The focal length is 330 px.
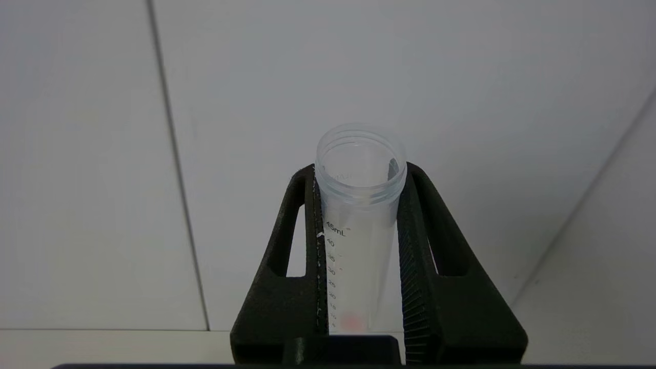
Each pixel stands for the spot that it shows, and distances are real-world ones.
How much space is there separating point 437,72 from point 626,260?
244 mm

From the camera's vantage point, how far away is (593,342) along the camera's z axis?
32.8cm

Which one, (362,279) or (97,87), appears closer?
(362,279)

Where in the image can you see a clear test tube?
(359, 246)

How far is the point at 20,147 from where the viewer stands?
271 millimetres

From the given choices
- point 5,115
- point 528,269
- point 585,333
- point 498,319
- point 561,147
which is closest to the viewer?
point 498,319

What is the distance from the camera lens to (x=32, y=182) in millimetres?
291

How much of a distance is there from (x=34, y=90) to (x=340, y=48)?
0.23 m

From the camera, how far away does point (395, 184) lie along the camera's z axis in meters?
0.15

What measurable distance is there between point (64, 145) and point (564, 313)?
515 millimetres

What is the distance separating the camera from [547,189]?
334 mm

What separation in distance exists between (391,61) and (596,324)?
323mm

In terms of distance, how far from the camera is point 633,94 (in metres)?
0.28

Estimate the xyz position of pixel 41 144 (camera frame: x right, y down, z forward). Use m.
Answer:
(-0.237, -0.036, 0.271)

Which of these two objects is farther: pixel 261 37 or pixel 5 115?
pixel 5 115

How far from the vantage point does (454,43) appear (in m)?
0.25

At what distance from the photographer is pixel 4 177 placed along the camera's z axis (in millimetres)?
287

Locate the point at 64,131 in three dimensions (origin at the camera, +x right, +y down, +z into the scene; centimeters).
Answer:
(-21.4, -4.6, 26.6)
